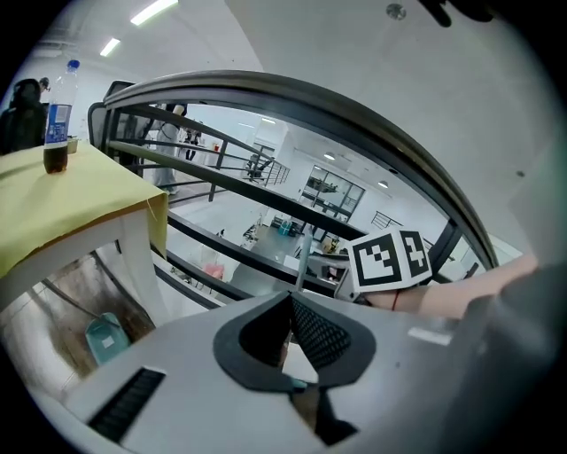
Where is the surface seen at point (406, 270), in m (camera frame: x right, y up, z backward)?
(0.124, -0.047, -0.106)

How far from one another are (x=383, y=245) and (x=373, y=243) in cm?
1.1

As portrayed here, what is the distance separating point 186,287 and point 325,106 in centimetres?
78.4

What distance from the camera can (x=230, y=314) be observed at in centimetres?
6.8

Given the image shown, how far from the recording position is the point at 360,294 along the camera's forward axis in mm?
144

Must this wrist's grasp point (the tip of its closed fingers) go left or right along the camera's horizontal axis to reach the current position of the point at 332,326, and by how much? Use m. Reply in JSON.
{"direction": "right", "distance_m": 0.018}

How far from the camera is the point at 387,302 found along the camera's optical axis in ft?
0.403

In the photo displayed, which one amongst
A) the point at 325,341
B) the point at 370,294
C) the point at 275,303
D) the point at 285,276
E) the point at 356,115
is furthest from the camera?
the point at 285,276

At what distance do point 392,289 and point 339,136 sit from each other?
0.837 ft

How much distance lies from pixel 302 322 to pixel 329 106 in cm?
30.5

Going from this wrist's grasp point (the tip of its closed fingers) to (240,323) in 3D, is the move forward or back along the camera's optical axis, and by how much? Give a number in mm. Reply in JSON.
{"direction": "back", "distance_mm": 50}

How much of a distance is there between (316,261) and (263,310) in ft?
0.588

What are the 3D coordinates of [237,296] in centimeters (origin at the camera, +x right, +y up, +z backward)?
(-16.1, -24.4, -41.3)

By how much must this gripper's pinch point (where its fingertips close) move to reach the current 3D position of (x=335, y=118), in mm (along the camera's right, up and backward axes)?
(82, 246, -85)

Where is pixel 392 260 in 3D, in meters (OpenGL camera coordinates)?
(0.114, -0.037, -0.119)

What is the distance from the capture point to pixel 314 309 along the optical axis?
7.7 centimetres

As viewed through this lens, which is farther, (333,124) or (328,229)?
(328,229)

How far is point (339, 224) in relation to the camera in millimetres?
270

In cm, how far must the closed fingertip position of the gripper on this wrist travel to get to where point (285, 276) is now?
24.6

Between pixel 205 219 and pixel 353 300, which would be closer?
pixel 353 300

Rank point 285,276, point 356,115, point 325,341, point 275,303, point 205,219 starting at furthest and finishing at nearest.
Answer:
point 205,219, point 285,276, point 356,115, point 275,303, point 325,341

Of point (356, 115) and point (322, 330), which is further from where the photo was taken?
point (356, 115)

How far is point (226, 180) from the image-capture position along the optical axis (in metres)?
0.272

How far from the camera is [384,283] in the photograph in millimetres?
119

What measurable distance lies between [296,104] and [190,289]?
75.1 cm

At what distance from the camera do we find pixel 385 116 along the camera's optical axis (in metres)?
0.172

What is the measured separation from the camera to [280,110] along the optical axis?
0.675 feet
